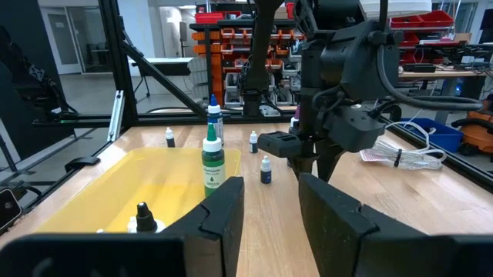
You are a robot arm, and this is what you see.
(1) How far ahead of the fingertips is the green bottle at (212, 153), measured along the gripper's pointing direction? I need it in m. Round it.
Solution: 0.24
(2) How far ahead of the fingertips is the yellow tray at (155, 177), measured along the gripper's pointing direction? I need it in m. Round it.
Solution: 0.29
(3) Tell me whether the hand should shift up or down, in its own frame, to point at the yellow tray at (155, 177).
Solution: down
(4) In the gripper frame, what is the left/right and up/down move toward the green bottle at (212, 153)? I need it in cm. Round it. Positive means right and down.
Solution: (-6, 9)
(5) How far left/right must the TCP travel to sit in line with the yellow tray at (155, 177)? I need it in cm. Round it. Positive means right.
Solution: -17
